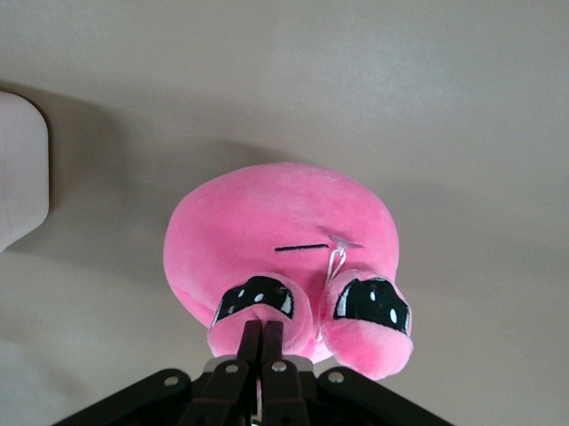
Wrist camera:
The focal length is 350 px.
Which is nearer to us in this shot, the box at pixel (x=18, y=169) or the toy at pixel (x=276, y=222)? The toy
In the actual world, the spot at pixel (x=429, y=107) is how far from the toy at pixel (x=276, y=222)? ~335 millimetres
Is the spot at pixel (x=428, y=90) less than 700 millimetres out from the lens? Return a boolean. True
